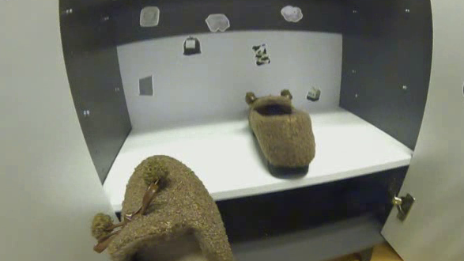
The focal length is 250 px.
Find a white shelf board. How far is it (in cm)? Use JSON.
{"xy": [213, 148], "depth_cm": 40.5}
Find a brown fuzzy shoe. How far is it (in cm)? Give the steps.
Location: (281, 122)
Edge pixels: (255, 137), (311, 126)
Size in pixels = sqrt((311 - 255)^2 + (137 - 126)^2) = 57 px
Real size: about 7.3 cm
Depth = focal length * real size / size in pixels = 250 * 7.3 / 57 = 32.0 cm
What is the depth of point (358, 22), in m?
0.421
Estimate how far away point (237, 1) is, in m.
0.425
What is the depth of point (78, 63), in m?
0.254
